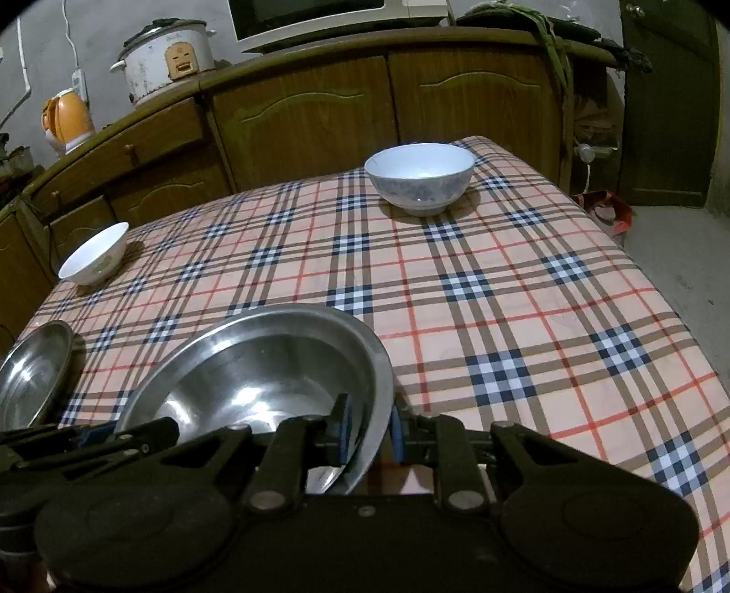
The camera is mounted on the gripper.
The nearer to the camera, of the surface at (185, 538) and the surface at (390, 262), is the surface at (185, 538).
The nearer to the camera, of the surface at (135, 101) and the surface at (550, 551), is the surface at (550, 551).
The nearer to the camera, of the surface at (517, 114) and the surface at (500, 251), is the surface at (500, 251).
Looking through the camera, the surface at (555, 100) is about 0.528 m away.
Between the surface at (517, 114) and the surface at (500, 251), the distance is 0.480 m.
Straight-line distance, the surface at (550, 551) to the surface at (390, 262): 0.304 m.
